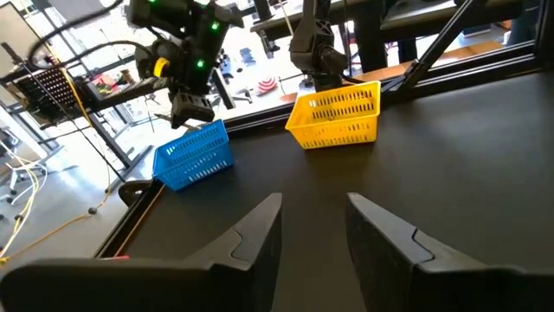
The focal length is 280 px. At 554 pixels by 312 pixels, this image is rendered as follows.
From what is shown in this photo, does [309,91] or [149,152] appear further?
[149,152]

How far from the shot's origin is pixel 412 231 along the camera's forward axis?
7.0 centimetres

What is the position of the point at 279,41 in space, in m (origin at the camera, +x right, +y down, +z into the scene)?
(-0.001, -0.397, 0.945)

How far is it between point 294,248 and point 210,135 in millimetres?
346

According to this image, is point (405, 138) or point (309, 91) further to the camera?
point (309, 91)

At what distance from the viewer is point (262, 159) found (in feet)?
1.739

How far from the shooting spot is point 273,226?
0.265ft

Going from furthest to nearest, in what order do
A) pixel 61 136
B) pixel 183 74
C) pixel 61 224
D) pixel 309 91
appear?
pixel 61 136
pixel 61 224
pixel 309 91
pixel 183 74

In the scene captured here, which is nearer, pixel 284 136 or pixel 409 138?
pixel 409 138

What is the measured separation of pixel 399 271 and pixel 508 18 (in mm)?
814

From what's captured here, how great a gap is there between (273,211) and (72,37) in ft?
13.187

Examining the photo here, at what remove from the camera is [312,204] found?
0.394 meters

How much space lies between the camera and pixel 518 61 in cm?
46.6

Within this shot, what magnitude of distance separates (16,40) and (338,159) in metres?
4.117

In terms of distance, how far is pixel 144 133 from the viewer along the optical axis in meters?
3.513

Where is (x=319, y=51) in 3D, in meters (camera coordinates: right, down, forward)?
(0.072, -0.191, 0.500)

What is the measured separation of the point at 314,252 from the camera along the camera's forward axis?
0.330m

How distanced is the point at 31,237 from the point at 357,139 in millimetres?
3157

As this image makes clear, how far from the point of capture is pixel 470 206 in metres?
0.307

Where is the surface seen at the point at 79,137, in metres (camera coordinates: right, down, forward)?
(-2.566, -0.272, 3.551)

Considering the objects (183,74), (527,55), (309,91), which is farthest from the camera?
(309,91)

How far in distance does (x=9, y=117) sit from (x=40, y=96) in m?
2.151

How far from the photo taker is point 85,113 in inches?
79.26
